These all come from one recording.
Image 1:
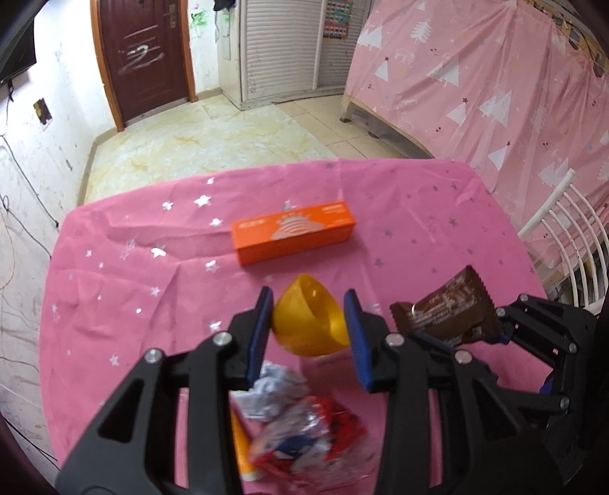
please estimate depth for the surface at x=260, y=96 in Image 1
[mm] 1792mm
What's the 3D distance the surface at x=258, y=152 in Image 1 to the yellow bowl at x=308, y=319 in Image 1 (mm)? 1534mm
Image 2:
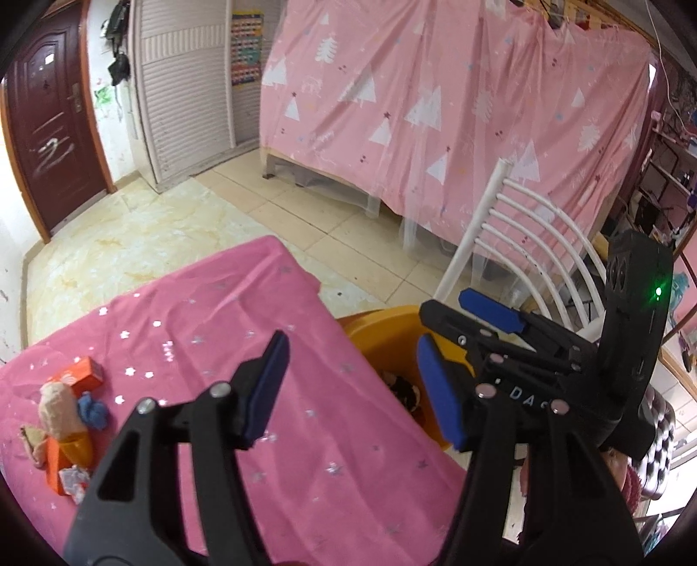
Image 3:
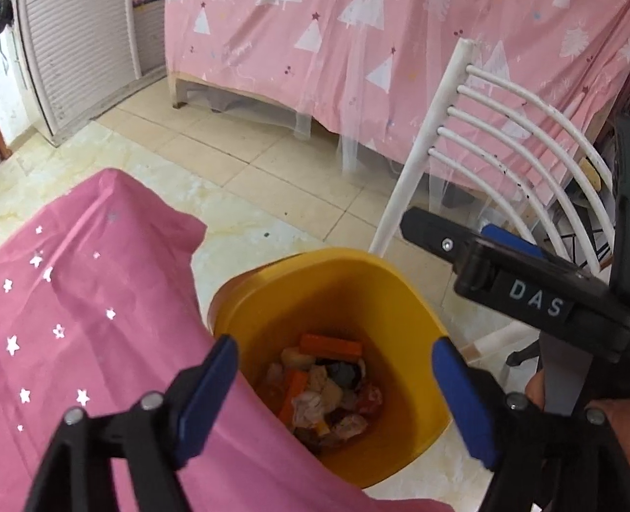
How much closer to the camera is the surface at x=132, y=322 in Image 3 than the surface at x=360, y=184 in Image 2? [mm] 1251mm
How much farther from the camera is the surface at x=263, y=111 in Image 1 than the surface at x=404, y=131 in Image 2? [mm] 644mm
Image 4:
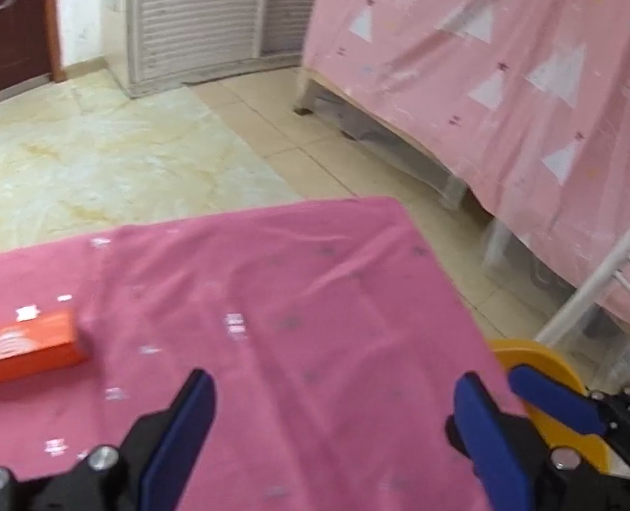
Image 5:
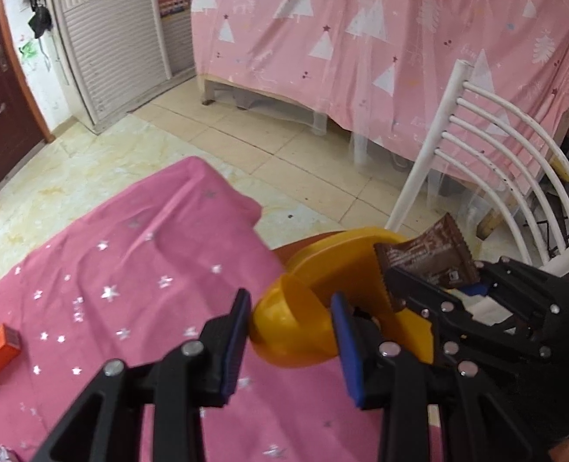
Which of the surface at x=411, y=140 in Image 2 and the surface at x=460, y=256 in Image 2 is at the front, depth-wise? the surface at x=460, y=256 in Image 2
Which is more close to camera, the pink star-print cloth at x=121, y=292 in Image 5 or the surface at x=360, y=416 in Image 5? the surface at x=360, y=416 in Image 5
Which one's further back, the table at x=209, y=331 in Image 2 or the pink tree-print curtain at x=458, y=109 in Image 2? the pink tree-print curtain
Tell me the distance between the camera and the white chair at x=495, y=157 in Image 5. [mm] 852mm
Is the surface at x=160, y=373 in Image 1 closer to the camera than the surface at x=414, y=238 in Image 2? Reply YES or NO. YES
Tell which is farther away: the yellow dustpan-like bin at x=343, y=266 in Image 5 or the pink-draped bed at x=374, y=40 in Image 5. the pink-draped bed
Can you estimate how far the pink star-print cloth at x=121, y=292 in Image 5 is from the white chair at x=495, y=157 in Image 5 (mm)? 1286mm
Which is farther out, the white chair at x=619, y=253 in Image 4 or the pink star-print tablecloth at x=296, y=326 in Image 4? the white chair
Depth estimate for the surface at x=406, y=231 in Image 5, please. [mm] 1143mm
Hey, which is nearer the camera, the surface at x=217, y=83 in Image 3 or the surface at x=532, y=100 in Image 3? the surface at x=532, y=100 in Image 3
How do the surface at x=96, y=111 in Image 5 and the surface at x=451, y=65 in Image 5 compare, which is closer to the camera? the surface at x=451, y=65 in Image 5
